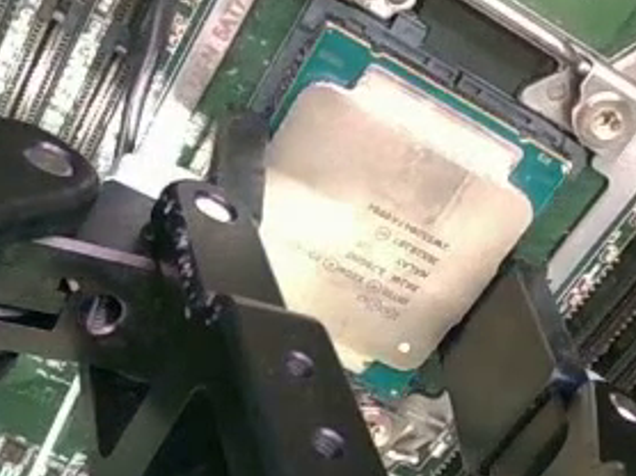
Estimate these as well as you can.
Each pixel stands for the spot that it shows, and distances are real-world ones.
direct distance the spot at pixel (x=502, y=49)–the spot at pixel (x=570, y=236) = 3.5 cm
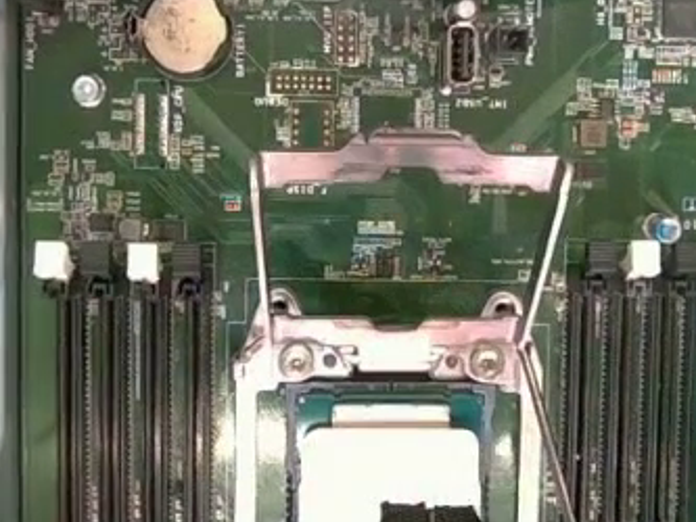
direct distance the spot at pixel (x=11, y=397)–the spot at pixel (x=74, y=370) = 1.7 cm
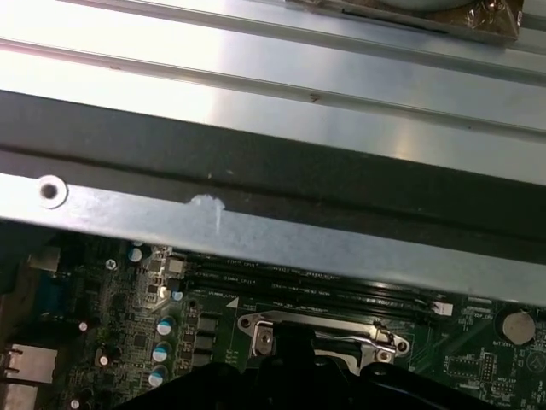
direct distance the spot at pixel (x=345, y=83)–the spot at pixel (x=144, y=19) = 14.2 cm
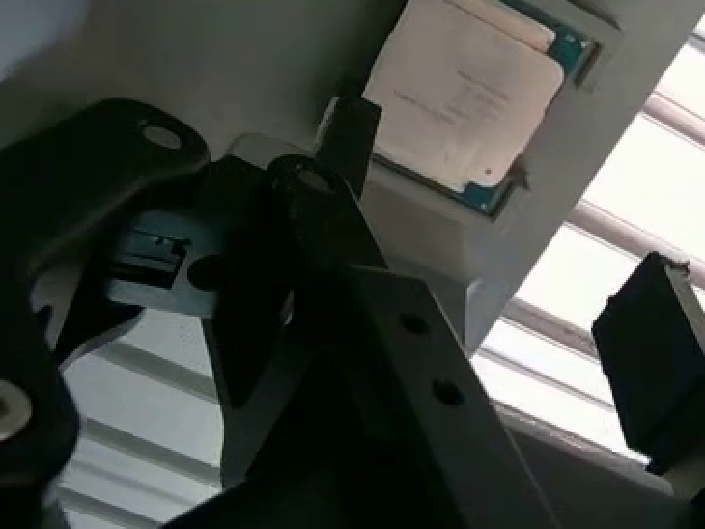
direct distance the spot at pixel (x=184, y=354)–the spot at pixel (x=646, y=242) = 15.8 cm
